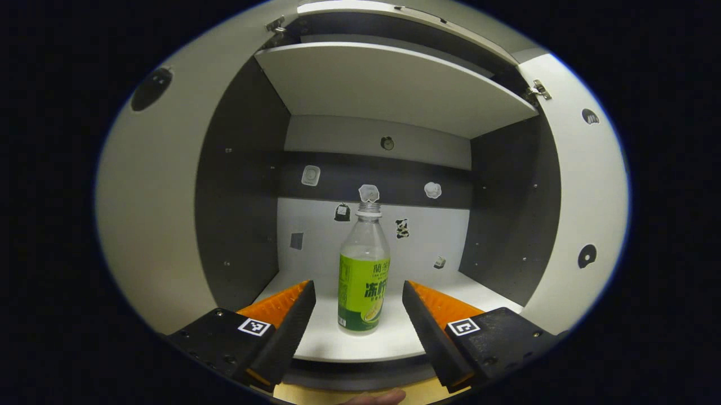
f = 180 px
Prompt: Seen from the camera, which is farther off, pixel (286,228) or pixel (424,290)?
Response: The more distant is pixel (286,228).

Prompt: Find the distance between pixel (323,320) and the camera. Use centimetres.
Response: 22.7 centimeters, roughly.

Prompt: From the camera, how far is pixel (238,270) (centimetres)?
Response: Roughly 19.8 centimeters from the viewpoint.

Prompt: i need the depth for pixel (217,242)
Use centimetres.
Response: Roughly 15.5 centimeters from the viewpoint.

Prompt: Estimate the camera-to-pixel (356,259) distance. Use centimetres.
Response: I'd say 18.8 centimeters.

